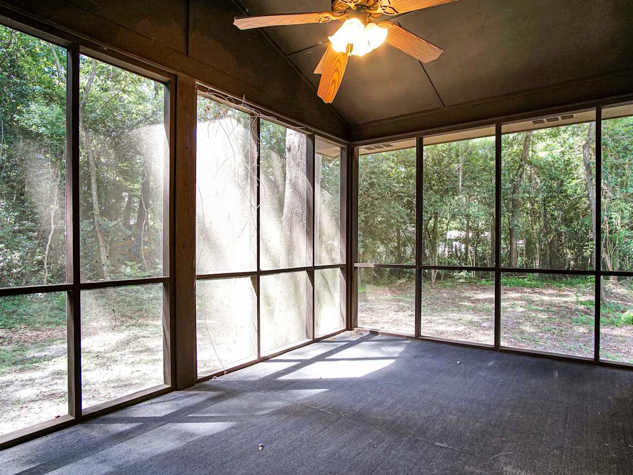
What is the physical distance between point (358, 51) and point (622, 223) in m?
3.95

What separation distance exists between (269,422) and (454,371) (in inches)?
75.0

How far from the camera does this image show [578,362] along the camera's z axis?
143 inches

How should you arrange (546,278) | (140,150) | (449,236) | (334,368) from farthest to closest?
(449,236)
(546,278)
(334,368)
(140,150)

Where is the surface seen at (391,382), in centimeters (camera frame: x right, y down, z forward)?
(67, 129, 319)

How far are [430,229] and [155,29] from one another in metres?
3.96

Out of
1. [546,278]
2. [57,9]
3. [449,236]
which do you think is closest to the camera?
[57,9]

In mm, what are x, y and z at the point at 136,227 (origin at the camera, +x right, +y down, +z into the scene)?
(-1395, -78, 2875)

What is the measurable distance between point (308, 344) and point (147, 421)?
2187 millimetres

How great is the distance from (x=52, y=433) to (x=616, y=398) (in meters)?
4.07

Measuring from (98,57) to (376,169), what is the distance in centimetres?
371

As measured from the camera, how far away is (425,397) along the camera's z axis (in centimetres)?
287

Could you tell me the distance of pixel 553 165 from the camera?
469cm

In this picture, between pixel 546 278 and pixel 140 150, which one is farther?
pixel 546 278

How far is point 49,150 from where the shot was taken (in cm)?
241

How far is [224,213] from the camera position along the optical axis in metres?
3.60

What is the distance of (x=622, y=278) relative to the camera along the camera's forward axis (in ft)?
12.1

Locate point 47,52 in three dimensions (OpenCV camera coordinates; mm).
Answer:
(-1743, -1204, 2420)

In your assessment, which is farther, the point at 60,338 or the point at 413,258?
the point at 413,258

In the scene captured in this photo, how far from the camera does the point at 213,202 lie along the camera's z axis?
3492 millimetres

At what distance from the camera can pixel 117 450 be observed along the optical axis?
2168 millimetres

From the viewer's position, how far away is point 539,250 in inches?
175

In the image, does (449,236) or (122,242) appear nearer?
(122,242)
